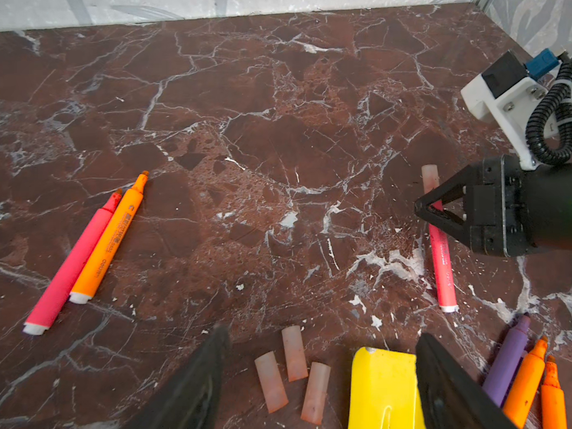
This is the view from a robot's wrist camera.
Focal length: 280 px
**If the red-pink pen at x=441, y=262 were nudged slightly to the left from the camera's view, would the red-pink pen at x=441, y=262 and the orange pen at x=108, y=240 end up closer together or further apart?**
closer together

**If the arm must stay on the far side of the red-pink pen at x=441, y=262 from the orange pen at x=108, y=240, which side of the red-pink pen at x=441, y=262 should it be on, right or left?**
right

